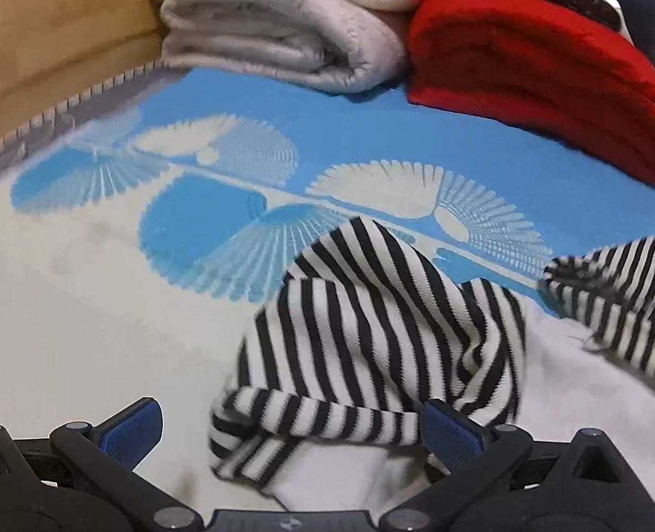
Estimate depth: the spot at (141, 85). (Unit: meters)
Its depth is about 0.728m.
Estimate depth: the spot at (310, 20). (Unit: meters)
Its depth is about 0.617m.
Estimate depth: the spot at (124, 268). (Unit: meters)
Its depth is about 0.318m.
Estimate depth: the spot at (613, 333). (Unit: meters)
Its depth is about 0.260m.
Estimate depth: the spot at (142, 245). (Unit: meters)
Its depth is about 0.342m.
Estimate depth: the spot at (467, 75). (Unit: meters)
Its depth is about 0.621m.
